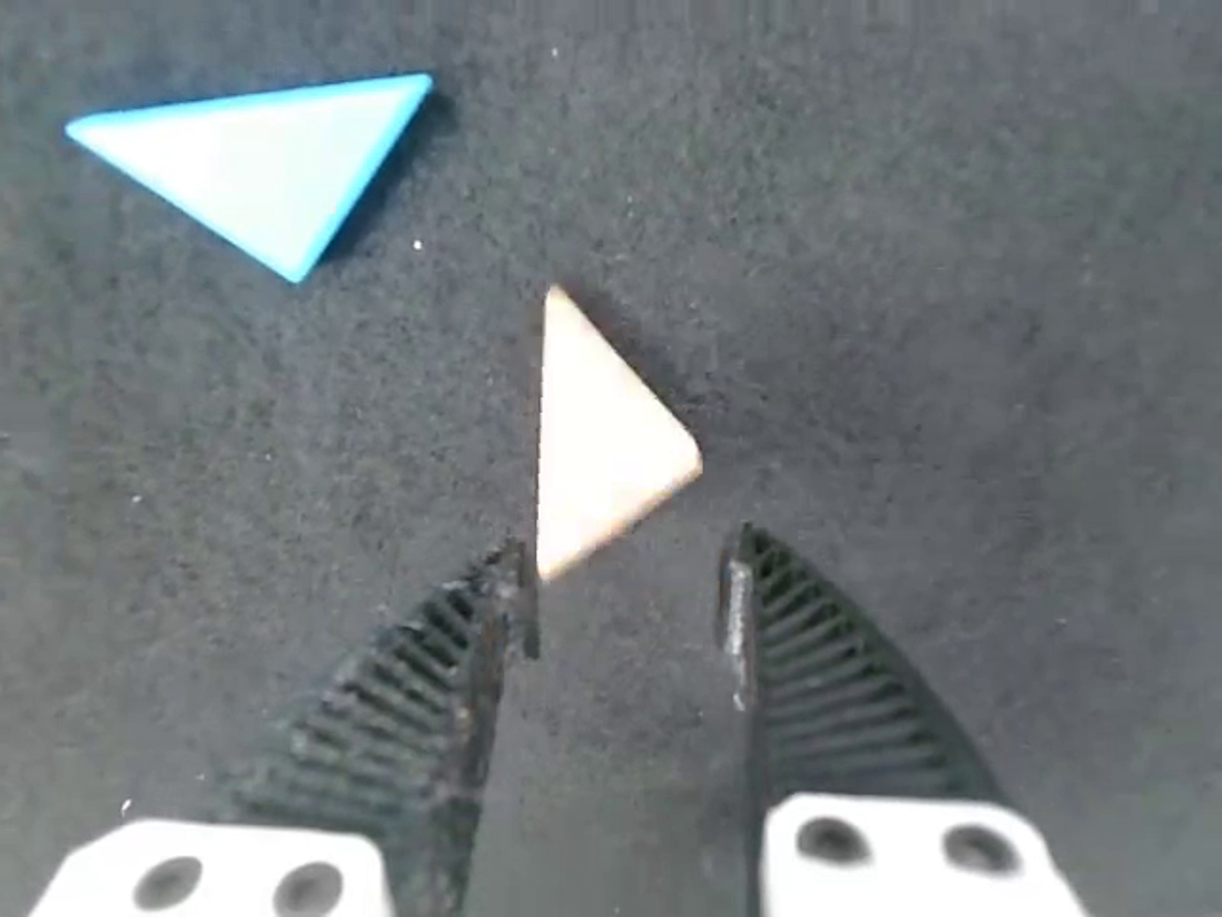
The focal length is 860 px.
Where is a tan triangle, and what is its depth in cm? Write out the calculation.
Position in the image: (602, 440)
Edge pixels: (538, 433), (693, 437)
Apparent size = √((693 - 538)² + (437 - 433)²) = 155 px
Real size ≈ 2.5 cm
Depth = focal length · real size / apparent size = 860 · 2.5 / 155 = 13.9 cm
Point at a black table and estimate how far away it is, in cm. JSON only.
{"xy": [955, 230], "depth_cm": 13.8}
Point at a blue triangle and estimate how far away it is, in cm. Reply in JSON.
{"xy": [258, 155], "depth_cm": 12.1}
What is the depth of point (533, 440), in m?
0.146
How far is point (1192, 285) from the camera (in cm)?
14.4
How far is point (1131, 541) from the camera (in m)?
0.159
